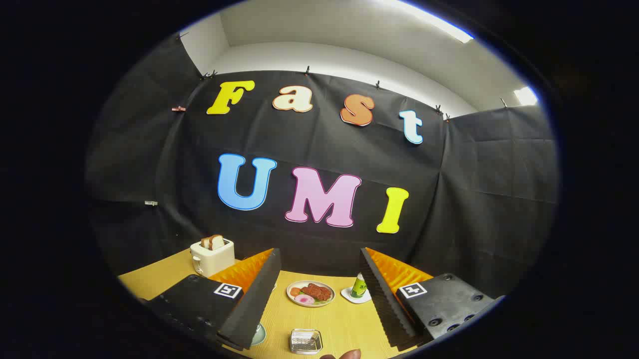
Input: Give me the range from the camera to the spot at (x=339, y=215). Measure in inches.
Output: 31.8 inches
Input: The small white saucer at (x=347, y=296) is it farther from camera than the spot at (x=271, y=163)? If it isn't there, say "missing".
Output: no
